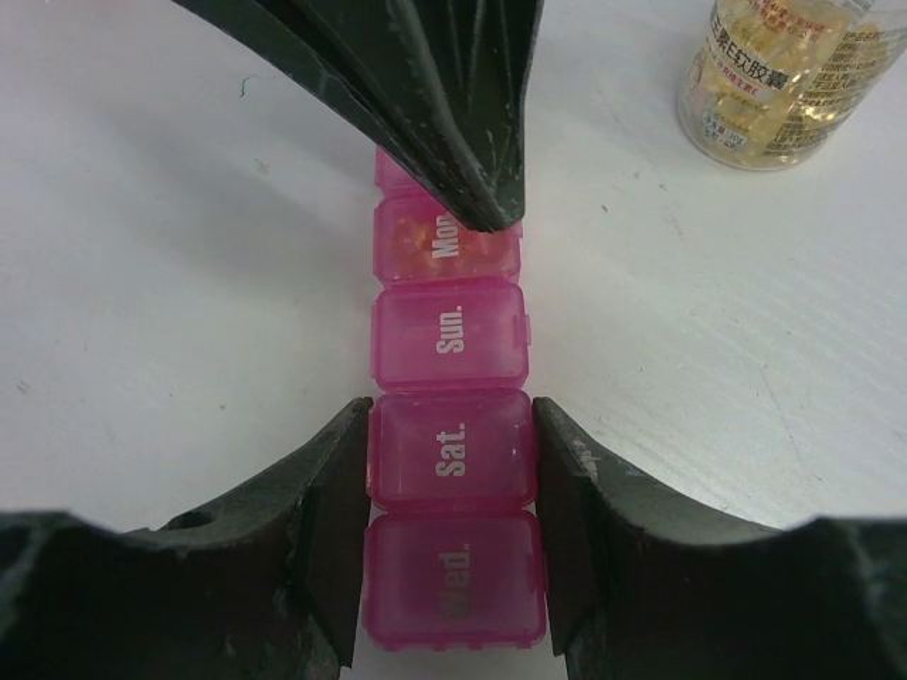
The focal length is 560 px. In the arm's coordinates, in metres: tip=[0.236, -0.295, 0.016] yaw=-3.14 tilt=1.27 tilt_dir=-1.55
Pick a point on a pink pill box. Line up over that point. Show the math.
Pink pill box: at (451, 581)
Spot straight below the gripper: (453, 410)
Offset right in the picture ≈ 0.000 m
Offset up in the picture ≈ -0.043 m
Picture right, in the arm's axes = (cos(yaw), sin(yaw)) = (cos(-3.14), sin(-3.14)) = (-1.000, -0.002)
Picture up, in the arm's axes = (-sin(yaw), cos(yaw)) = (0.002, -1.000)
Move = offset right × picture right + offset up × picture up = 0.000 × (-1.000, -0.002) + (-0.043) × (0.002, -1.000) = (0.000, 0.043) m
Target = tip + move = (0.236, -0.295) + (0.000, 0.043) = (0.236, -0.252) m
Distance to move = √(0.000² + 0.043²) = 0.043 m
Already lined up (within 0.02 m)? 0.043 ≥ 0.02, so no
